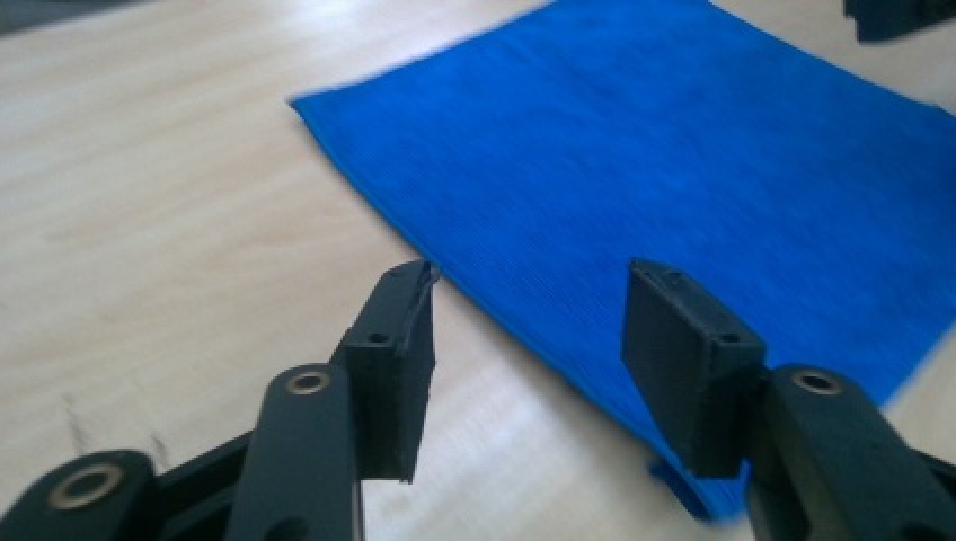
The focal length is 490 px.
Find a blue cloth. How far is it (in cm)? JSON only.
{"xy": [623, 129], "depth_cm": 26.6}
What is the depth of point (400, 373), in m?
0.073
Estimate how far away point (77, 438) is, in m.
0.162
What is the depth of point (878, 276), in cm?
21.5
